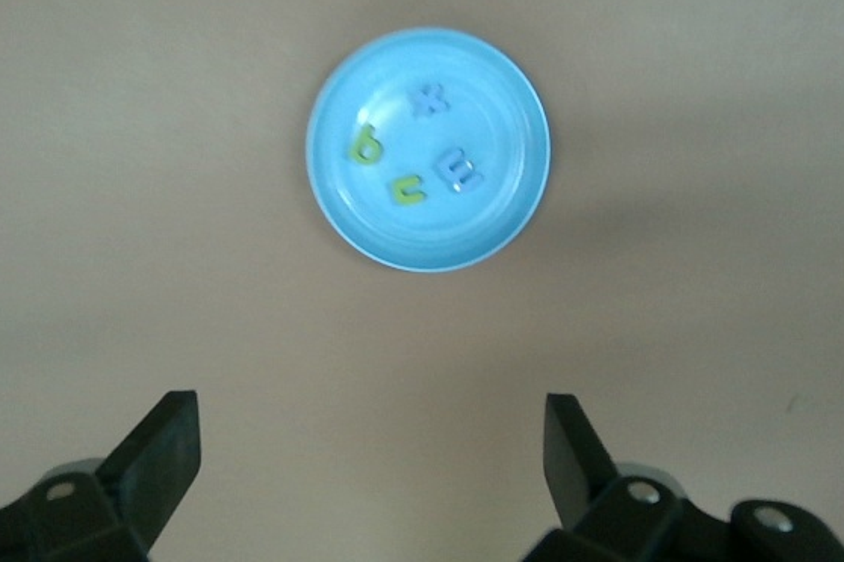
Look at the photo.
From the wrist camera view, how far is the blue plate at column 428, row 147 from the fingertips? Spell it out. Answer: Three hundred fifty-eight millimetres.
